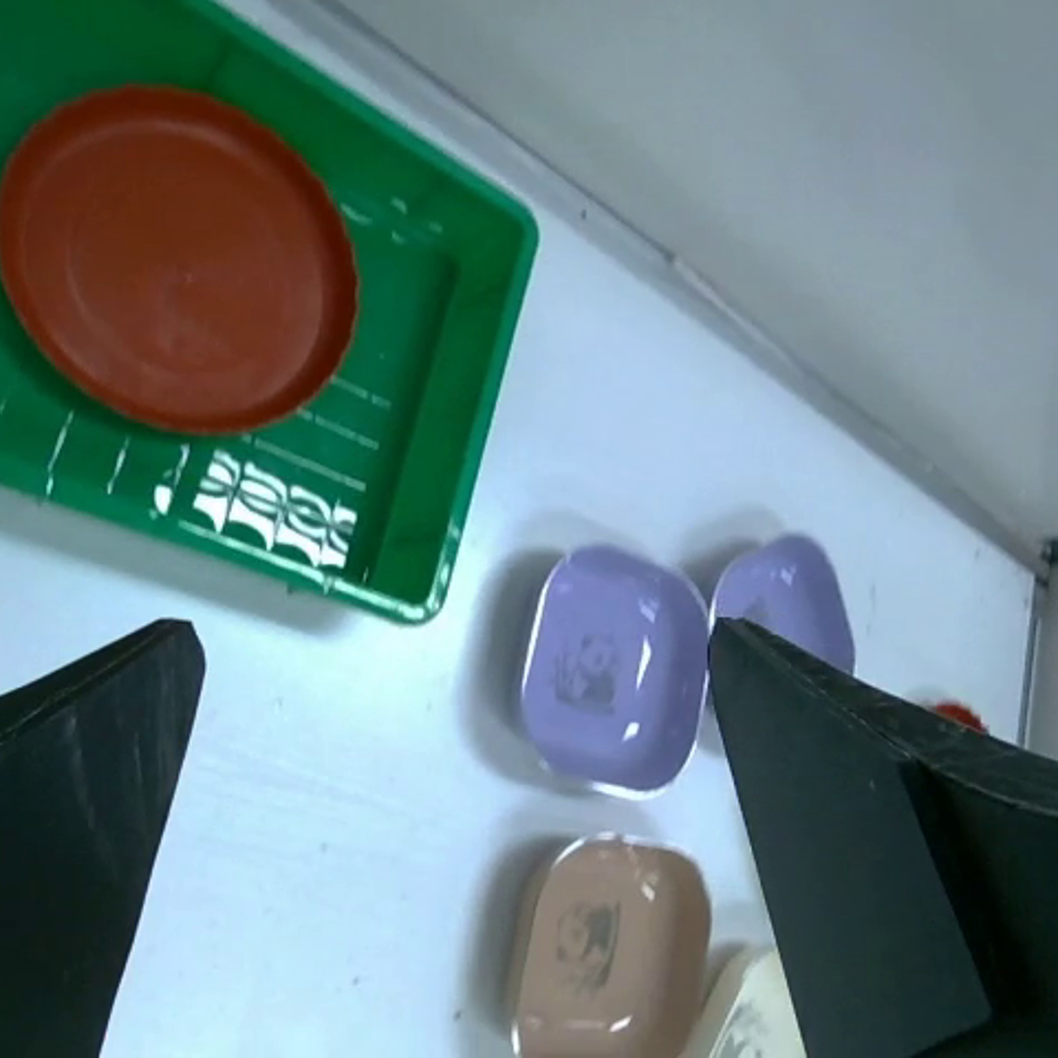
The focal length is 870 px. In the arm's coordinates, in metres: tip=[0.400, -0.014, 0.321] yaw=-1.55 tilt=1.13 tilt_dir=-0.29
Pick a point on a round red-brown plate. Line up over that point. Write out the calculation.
Round red-brown plate: pixel (177, 263)
Going straight down, the gripper lands at: (119, 660)
Offset right in the picture ≈ 0.014 m
Offset up in the picture ≈ 0.196 m
Picture right, in the arm's axes = (cos(yaw), sin(yaw)) = (cos(-1.55), sin(-1.55)) = (0.021, -1.000)
Picture up, in the arm's axes = (-sin(yaw), cos(yaw)) = (1.000, 0.021)
Move = offset right × picture right + offset up × picture up = 0.014 × (0.021, -1.000) + 0.196 × (1.000, 0.021) = (0.196, -0.010) m
Goal = tip + move = (0.400, -0.014) + (0.196, -0.010) = (0.596, -0.024) m
Length of the move = √(0.196² + (-0.010)²) = 0.196 m
Lined up before moving (within 0.02 m)? 0.196 ≥ 0.02, so no
